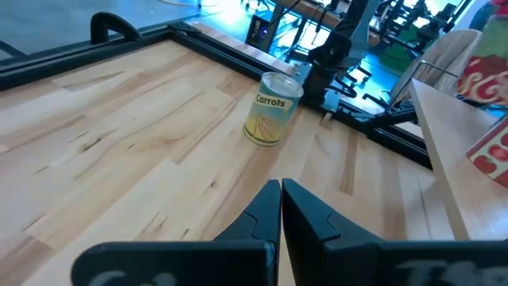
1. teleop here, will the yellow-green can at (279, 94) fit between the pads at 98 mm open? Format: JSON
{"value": true}
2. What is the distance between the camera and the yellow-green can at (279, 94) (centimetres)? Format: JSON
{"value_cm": 36.9}
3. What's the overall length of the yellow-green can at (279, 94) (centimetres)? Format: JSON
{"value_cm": 11.8}
